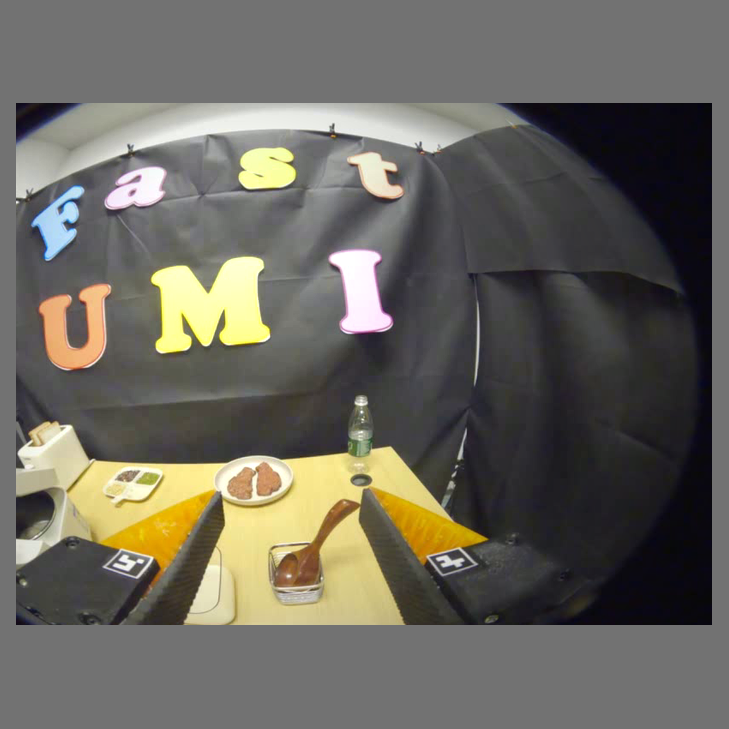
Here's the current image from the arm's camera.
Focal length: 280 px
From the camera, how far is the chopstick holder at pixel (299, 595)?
approximately 0.237 m
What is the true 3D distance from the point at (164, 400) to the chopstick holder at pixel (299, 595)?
approximately 0.731 m
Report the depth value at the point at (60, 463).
approximately 0.336 m
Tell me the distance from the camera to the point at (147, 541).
approximately 0.058 m
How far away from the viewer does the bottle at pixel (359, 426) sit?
approximately 0.647 m
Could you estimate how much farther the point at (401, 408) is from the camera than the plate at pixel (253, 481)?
approximately 0.369 m
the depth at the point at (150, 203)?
approximately 0.576 m
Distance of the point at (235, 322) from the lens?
approximately 0.759 m
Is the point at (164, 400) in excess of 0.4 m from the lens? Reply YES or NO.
YES
